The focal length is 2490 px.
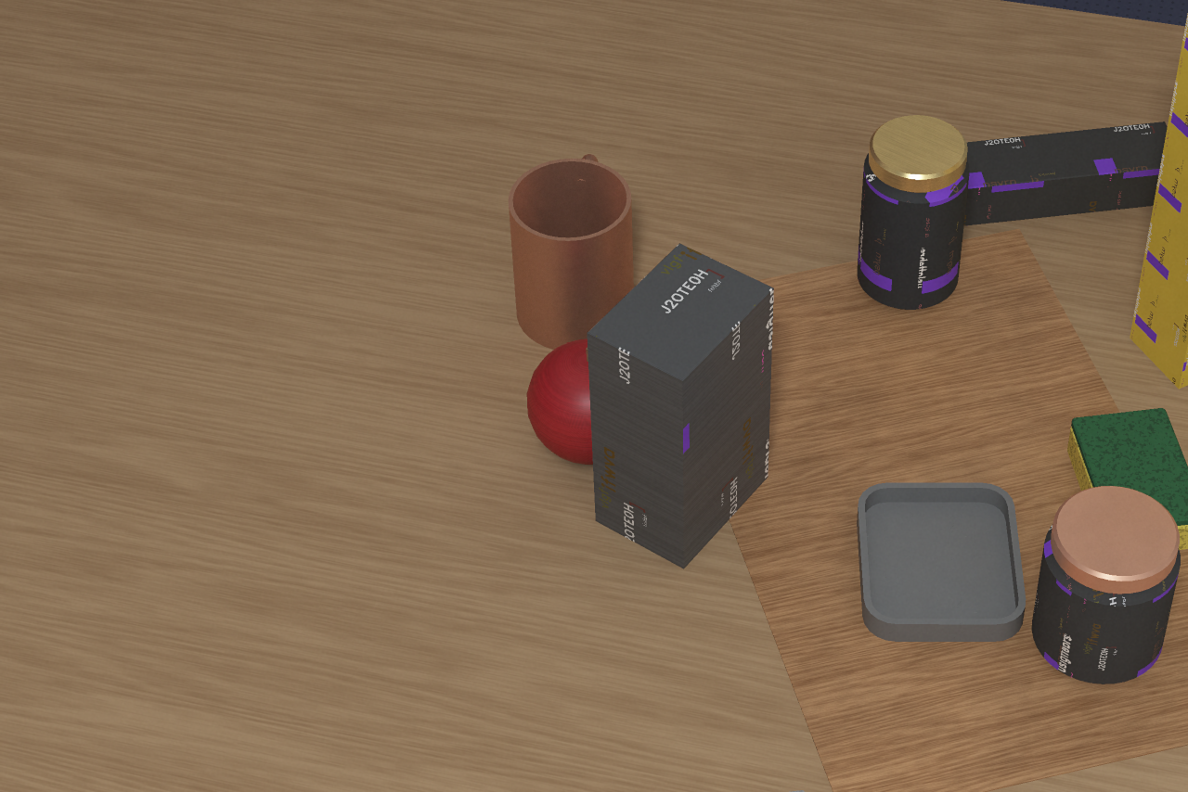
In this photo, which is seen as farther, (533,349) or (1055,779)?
(533,349)

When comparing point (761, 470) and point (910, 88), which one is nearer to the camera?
point (761, 470)

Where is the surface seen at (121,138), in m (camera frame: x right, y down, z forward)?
(-0.343, -0.187, 1.802)

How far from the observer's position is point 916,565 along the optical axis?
150.0cm

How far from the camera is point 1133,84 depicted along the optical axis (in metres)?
1.810

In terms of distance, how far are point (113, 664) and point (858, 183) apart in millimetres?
625

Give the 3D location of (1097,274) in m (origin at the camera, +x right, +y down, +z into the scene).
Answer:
(0.339, -0.082, 1.674)

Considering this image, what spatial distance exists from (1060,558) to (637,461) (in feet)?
0.829

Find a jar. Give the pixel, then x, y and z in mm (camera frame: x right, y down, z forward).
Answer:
(1106, 584), at (283, 104, 1372)

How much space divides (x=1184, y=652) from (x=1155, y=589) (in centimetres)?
8.8

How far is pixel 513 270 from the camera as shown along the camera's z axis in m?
1.629

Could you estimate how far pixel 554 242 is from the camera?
156.9cm

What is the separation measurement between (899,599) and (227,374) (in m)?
0.469

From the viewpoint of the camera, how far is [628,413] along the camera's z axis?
1.439m

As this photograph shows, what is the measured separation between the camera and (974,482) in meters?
1.526

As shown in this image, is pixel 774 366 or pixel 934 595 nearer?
pixel 934 595

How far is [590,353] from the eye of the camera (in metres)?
1.426

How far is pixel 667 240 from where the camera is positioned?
1.710 meters

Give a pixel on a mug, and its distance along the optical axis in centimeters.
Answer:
(569, 267), 158.3 centimeters
